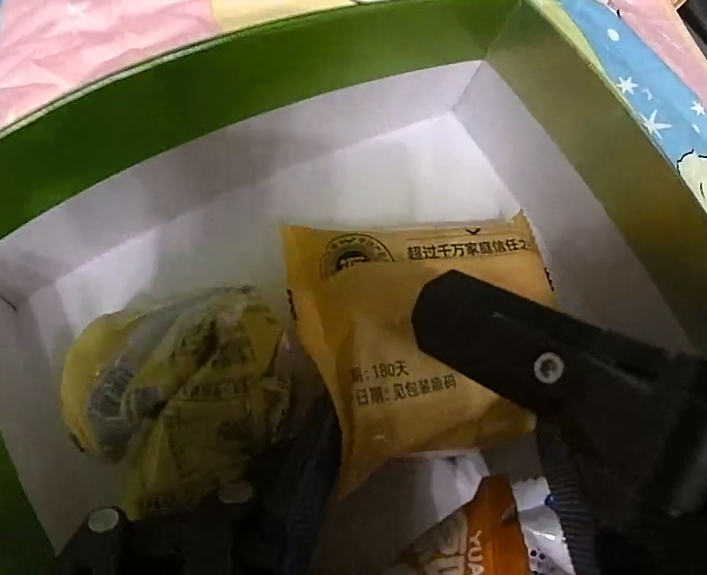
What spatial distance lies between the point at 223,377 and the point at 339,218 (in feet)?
0.279

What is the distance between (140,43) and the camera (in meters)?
0.177

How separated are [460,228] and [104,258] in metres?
0.117

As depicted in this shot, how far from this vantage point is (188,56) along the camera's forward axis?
9.8 centimetres

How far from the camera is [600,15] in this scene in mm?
290

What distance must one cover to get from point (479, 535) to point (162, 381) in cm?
7.5

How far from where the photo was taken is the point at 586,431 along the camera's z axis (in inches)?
2.49

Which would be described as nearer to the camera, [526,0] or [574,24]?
[526,0]

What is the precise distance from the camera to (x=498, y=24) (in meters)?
0.145

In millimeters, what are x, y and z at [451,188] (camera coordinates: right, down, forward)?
(38, -39, 180)

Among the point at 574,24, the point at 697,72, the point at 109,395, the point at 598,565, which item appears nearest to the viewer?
the point at 598,565

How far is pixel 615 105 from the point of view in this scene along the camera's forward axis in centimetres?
12.3

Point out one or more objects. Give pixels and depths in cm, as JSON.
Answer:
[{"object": "orange snack packet", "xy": [368, 337], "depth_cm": 11.1}, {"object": "crumpled yellow bag", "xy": [178, 366], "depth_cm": 9.4}, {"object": "green box", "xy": [216, 91], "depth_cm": 11.4}]

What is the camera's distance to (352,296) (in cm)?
11.4

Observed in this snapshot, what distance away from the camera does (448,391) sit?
10.9 centimetres

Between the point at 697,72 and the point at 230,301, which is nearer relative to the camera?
the point at 230,301

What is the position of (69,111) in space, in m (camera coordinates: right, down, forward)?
(-0.068, -0.039, 0.089)

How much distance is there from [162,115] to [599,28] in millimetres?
327
